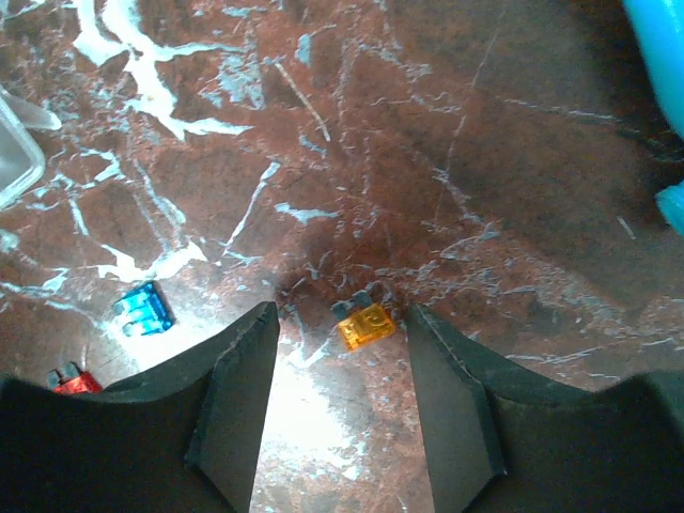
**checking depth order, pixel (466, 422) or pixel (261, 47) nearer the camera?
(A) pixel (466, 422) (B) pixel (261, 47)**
A

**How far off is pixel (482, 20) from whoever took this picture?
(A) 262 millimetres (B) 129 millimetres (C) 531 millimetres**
B

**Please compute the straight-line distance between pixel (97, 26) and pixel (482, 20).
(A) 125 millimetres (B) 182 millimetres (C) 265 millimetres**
A

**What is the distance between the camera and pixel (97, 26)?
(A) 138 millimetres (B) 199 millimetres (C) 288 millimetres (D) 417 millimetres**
A

